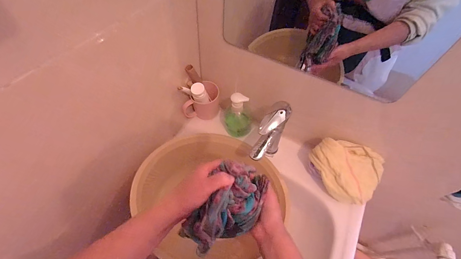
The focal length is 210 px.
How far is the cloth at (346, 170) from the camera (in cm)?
54.8
